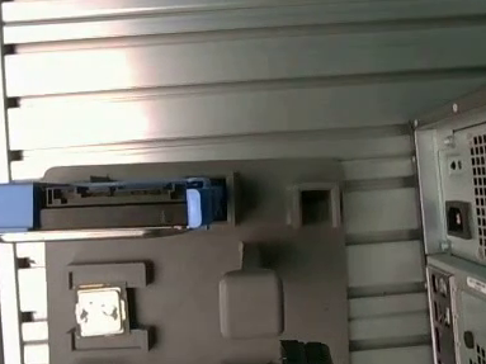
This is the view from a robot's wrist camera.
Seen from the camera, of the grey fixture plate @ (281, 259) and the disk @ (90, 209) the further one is the grey fixture plate.
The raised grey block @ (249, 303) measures 1.1 inches across.
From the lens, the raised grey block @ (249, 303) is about 9.0 inches away.
